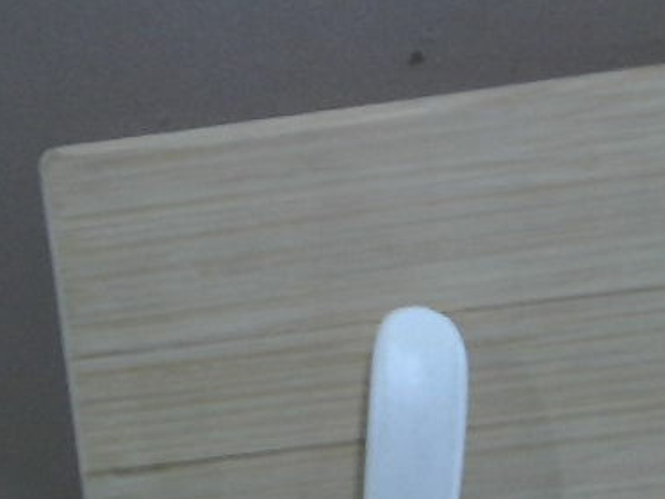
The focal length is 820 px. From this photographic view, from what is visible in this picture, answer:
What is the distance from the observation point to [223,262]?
15.8cm

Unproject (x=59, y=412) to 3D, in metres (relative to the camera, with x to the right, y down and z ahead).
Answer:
(-0.058, 0.035, 0.174)

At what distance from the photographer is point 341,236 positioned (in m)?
0.16

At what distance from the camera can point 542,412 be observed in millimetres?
162

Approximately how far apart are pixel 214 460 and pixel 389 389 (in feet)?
0.12

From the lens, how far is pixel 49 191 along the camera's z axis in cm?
15.7

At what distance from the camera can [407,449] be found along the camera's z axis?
0.515 feet

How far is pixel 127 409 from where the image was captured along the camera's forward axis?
0.16m

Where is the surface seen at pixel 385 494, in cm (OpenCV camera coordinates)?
(1.0, 4.6, 15.8)

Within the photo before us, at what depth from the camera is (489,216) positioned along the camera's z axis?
0.522ft

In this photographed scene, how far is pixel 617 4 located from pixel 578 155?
0.04 metres

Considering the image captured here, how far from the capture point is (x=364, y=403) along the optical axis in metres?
0.16

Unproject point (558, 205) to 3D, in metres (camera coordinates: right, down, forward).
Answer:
(0.043, -0.008, 0.159)

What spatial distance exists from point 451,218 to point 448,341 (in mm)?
23

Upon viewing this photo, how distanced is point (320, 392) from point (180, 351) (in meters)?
0.03

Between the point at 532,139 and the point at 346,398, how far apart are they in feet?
0.20

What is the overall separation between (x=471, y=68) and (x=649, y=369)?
0.07m

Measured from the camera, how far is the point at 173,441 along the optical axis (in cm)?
16.0
